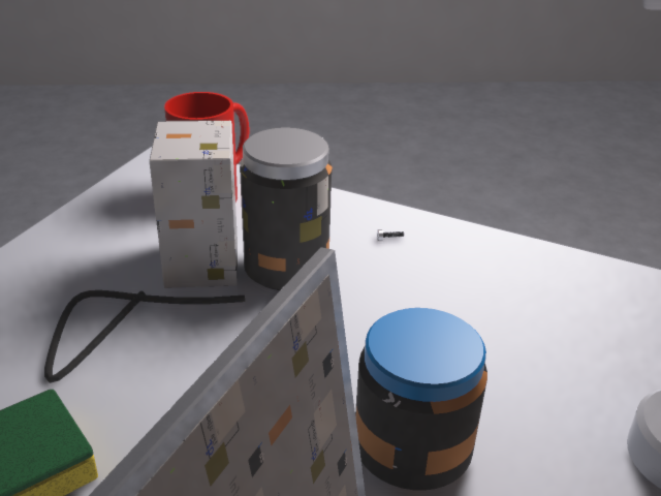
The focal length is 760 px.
<question>please estimate depth for the jar seen at column 419, row 397
No need to be exact. Reply in plain English.</question>
<answer>The depth is 0.46 m.</answer>
<question>camera distance: the box seen at column 195, row 203 less than the surface at column 268, row 323?</question>
<answer>no</answer>
<question>Find the distance between the surface at column 363, row 85 and the camera. No need to be exact. Reply in plain English.</question>
<answer>2.68 m, roughly.</answer>
<question>the depth at the surface at column 84, row 430? No need to be exact. Reply in plain English.</question>
<answer>About 0.55 m from the camera.</answer>
<question>What's the camera's distance to the surface at column 317, row 482? No need to be exact. Reply in plain English.</question>
<answer>I'd estimate 0.38 m.</answer>
<question>Estimate how far from the lens the surface at column 206, row 129 is. No need to be exact. Reply in plain English.</question>
<answer>I'd estimate 0.67 m.</answer>
